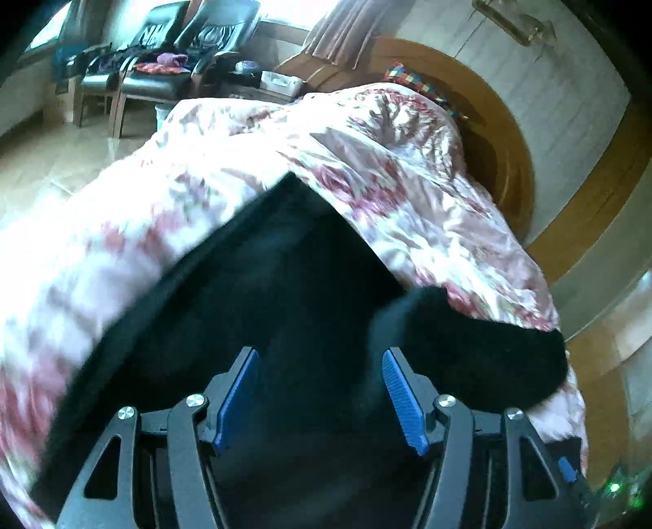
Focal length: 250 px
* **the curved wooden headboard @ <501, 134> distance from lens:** 1.127 m
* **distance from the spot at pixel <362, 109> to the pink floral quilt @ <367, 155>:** 0.510 m
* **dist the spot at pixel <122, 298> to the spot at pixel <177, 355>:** 0.057 m
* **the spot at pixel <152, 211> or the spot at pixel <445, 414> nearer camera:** the spot at pixel <445, 414>
